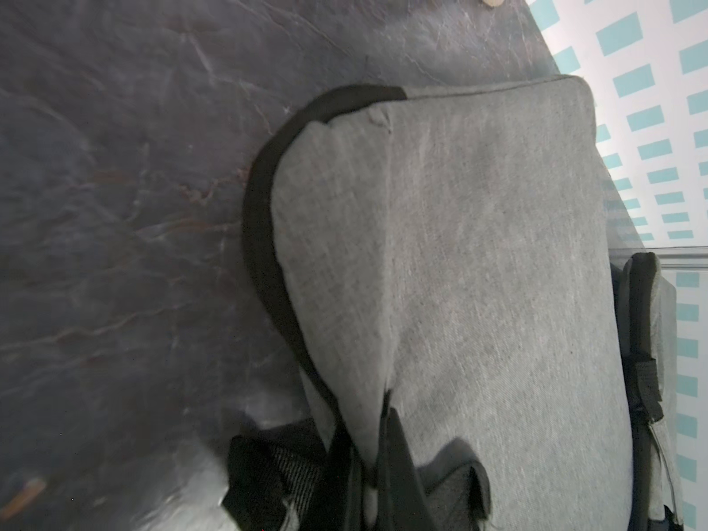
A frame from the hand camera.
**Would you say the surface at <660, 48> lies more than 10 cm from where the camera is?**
yes

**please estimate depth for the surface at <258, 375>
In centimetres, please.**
10.8

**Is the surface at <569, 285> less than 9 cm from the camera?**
no

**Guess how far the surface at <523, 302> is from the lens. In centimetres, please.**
15.1

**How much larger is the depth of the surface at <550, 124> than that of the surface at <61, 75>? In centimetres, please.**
11.2

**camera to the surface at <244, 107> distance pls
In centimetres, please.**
10.5

